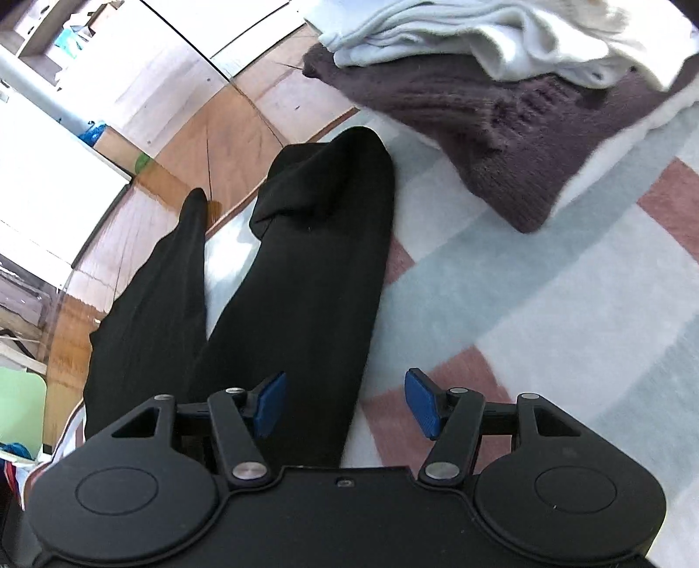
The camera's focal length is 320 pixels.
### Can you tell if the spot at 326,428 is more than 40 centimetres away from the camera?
no

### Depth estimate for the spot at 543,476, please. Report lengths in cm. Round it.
The camera is 5 centimetres from the spot at 543,476.

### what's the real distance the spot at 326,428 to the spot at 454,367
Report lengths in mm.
About 86 millimetres apart.

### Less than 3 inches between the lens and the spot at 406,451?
no

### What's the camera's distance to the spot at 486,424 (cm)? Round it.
It's roughly 8 centimetres from the lens.

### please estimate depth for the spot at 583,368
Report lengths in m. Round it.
The spot at 583,368 sits about 0.14 metres away.

